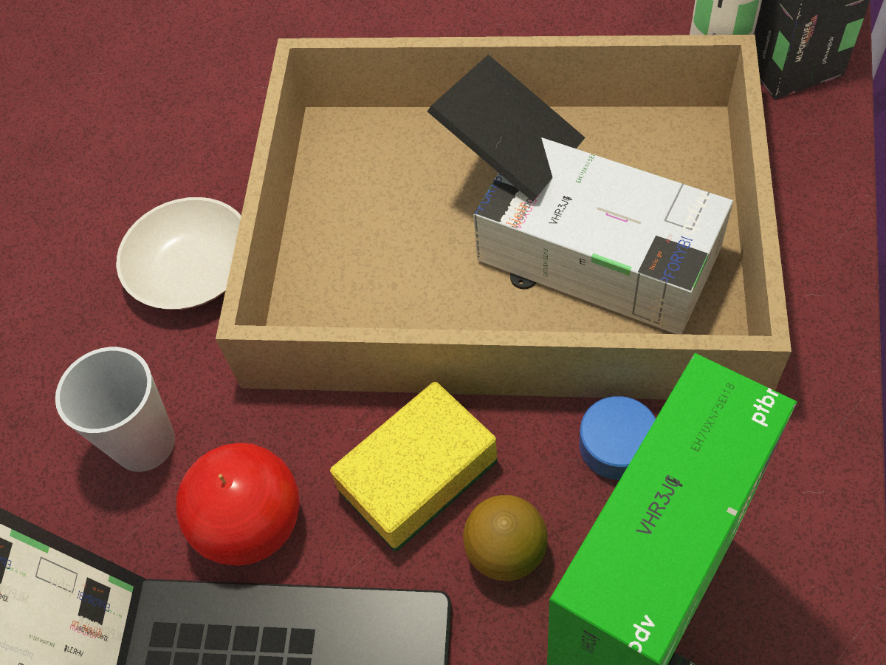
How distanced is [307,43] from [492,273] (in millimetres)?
257

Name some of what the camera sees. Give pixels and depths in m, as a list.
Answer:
- tile [504,125]: 0.813 m
- sponge [415,465]: 0.723 m

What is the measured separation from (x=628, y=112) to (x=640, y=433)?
323 millimetres

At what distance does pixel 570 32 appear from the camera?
982mm

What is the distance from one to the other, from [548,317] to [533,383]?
0.071m

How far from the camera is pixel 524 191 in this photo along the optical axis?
787mm

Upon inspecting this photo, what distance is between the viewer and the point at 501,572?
2.238 ft

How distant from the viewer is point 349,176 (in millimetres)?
908

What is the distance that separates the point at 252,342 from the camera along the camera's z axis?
74.8 centimetres

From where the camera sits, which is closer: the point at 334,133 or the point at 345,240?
the point at 345,240

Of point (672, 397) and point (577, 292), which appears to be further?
point (577, 292)

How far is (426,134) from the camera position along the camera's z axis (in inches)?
36.47

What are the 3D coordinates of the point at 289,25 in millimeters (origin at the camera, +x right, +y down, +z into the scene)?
(-149, -298, 1015)

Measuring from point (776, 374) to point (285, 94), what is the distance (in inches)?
17.99

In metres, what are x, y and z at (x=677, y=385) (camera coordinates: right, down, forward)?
(0.124, 0.028, 0.552)

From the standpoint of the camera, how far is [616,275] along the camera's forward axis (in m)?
0.772

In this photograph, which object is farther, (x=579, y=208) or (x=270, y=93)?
(x=270, y=93)

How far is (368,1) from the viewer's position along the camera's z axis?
1024 millimetres
